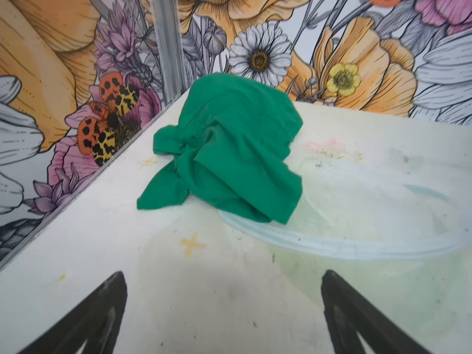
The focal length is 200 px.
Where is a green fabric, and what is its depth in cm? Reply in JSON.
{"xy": [232, 135], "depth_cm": 20.2}
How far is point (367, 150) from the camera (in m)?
0.300
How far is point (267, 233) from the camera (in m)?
0.203
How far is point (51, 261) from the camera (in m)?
0.182
